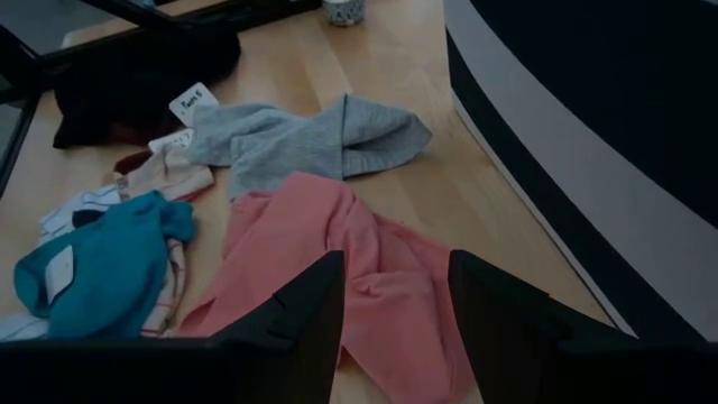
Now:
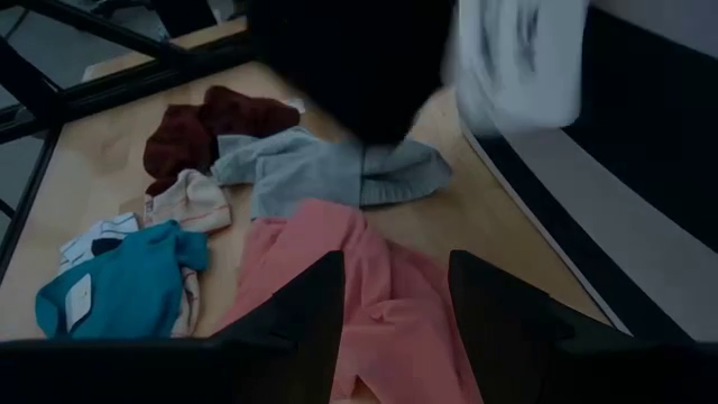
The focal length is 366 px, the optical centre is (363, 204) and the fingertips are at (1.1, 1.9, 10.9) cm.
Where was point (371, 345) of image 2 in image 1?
[358, 317]
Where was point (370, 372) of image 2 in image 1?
[357, 343]
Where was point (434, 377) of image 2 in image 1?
[421, 350]
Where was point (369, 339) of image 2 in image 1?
[356, 311]
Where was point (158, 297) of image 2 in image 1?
[143, 269]
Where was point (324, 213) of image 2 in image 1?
[311, 188]
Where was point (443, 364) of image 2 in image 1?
[430, 336]
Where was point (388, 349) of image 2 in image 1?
[375, 322]
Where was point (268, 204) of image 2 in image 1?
[248, 183]
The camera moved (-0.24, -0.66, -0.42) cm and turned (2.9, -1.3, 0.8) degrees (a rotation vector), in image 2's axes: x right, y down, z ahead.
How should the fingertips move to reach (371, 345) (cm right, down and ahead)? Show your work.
Same point in image 1: (358, 317)
Lens distortion: small
Without the rotation = (358, 317) rotated by (-2.9, 1.3, -0.8) degrees = (368, 338)
Shift in y = 338 - 345 = -7 px, too small to triangulate
Depth by eye ≈ 24.1 cm
Right of the camera = (x - centre x) · depth / focal length = (371 - 363) · 24.1 / 366 = 0.5 cm
Down from the camera = (y - centre y) · depth / focal length = (345 - 204) · 24.1 / 366 = 9.3 cm
Offset = (right, down, depth) - fingertips = (0.5, 9.3, 24.1) - (1.1, 1.9, 10.9) = (-0.6, 7.4, 13.2) cm
Would the fingertips close on that exact spot? no
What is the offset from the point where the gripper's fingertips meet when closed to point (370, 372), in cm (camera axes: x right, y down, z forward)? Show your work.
Same point in image 1: (357, 343)
Lens distortion: small
Without the rotation = (357, 343) rotated by (-2.9, 1.3, -0.8) degrees = (367, 365)
Shift in y = 365 - 372 = -7 px, too small to triangulate
Depth by eye ≈ 23.3 cm
Right of the camera = (x - centre x) · depth / focal length = (370 - 363) · 23.3 / 366 = 0.4 cm
Down from the camera = (y - centre y) · depth / focal length = (372 - 204) · 23.3 / 366 = 10.7 cm
Offset = (right, down, depth) - fingertips = (0.4, 10.7, 23.3) - (1.1, 1.9, 10.9) = (-0.7, 8.8, 12.4) cm
Would the fingertips close on that exact spot? no
